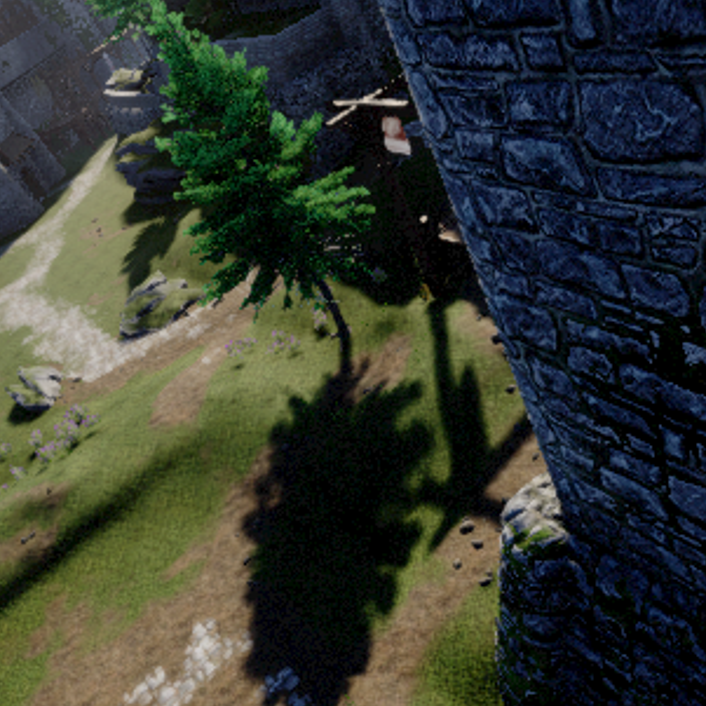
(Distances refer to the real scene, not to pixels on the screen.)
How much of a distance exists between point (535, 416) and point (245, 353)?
20.5 meters

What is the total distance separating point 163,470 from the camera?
24.1m

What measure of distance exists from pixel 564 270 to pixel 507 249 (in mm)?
634

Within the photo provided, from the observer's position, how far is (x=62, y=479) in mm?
24915

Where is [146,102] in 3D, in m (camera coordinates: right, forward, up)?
(-14.52, 54.80, 17.71)

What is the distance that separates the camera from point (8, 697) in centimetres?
1953

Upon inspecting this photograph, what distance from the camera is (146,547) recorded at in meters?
22.2

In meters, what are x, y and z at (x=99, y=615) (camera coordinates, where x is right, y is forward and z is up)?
(-6.88, 20.61, -7.22)

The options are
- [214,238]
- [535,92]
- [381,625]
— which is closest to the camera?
[535,92]

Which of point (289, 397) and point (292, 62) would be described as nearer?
point (289, 397)

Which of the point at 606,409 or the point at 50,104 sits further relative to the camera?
the point at 50,104

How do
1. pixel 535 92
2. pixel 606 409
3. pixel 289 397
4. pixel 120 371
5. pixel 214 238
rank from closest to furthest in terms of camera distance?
pixel 535 92
pixel 606 409
pixel 214 238
pixel 289 397
pixel 120 371

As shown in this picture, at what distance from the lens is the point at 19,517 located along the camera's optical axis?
79.0 ft

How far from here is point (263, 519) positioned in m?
20.7

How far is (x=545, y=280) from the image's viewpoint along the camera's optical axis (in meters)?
6.29

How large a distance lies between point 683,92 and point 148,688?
57.5 feet

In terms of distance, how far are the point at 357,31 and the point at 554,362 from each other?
32717 mm

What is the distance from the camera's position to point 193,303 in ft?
115

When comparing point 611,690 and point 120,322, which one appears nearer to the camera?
point 611,690

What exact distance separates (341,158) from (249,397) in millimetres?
15436

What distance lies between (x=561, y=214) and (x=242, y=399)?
1989cm

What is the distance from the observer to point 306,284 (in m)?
22.4

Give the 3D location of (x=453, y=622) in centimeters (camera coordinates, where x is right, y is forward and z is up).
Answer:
(207, 1492, -548)
